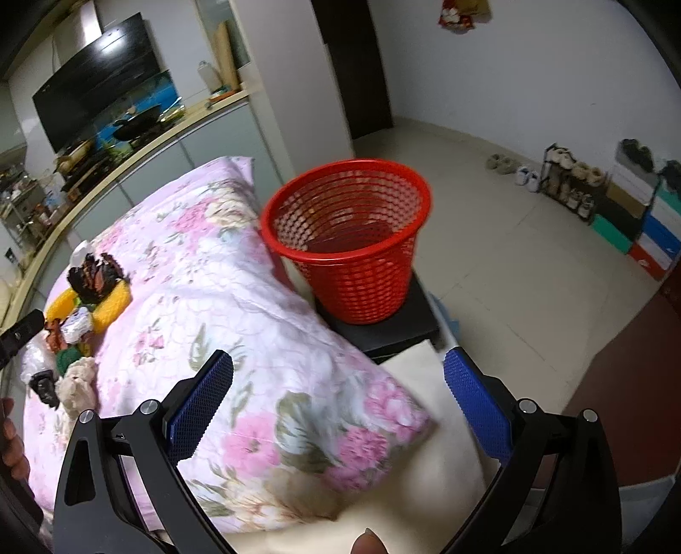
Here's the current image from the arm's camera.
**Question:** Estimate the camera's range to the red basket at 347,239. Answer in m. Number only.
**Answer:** 0.443

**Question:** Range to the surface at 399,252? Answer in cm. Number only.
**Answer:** 27.1

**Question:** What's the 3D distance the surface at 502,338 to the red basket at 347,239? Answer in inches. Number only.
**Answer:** 27.4

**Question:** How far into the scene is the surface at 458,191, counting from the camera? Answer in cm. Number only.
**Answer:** 129.9

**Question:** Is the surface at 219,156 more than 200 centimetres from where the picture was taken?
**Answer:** Nope.

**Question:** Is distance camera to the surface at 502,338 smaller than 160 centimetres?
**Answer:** Yep.

